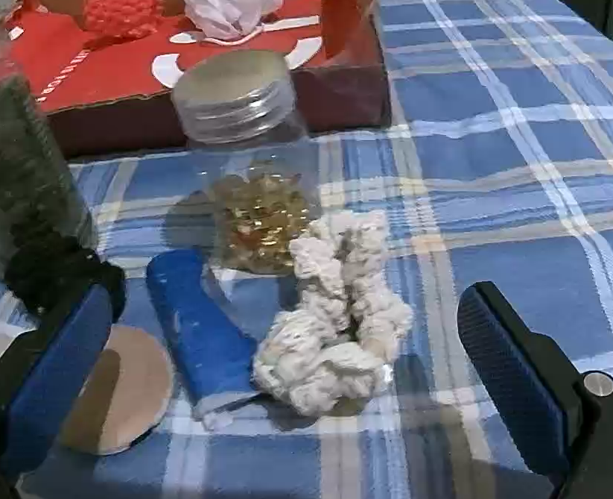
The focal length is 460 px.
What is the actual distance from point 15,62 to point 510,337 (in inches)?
7.49

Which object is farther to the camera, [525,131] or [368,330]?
[525,131]

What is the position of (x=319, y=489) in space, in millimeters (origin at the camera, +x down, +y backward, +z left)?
(72, -124, -5)

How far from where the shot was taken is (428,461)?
0.124 m

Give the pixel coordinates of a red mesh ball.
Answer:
(124, 7)

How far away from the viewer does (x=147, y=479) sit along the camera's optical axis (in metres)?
0.129

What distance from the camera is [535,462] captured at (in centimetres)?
7.3

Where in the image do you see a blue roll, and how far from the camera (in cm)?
[202, 339], 14.8 cm

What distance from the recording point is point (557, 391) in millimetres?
72

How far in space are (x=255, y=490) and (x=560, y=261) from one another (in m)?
0.134

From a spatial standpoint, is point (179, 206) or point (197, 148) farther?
point (179, 206)

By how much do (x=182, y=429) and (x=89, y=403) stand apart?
0.034 meters

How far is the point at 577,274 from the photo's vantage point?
15.4cm

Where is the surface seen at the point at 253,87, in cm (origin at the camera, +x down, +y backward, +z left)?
(-4.9, -13.4, 1.6)

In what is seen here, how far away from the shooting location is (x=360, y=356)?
4.76 inches

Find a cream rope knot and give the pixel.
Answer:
(334, 343)

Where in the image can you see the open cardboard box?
[353,11]

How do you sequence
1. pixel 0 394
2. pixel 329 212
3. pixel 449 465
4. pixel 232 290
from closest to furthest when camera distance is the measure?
1. pixel 0 394
2. pixel 449 465
3. pixel 232 290
4. pixel 329 212

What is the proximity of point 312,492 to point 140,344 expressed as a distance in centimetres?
8.0

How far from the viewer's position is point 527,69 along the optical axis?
26.0 centimetres

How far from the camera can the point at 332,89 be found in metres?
0.216
